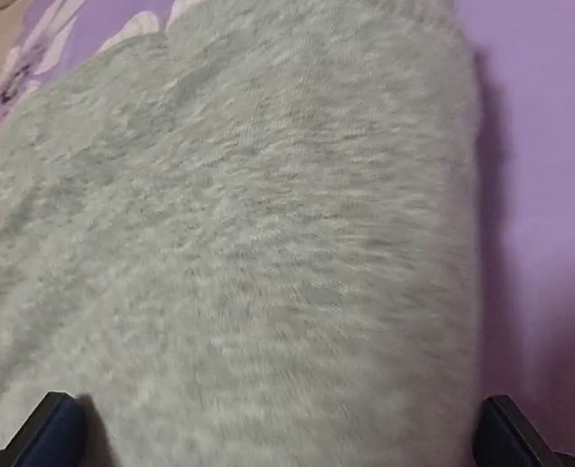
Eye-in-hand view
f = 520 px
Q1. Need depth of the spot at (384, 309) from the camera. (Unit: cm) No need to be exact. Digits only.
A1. 9

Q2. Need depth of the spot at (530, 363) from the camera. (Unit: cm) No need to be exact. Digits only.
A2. 11

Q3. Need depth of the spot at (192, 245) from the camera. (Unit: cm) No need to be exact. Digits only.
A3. 11

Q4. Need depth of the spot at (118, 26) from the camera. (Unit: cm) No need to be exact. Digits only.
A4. 35

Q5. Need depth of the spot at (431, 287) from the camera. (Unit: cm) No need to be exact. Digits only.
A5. 10

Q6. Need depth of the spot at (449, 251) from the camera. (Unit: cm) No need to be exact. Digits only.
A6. 10

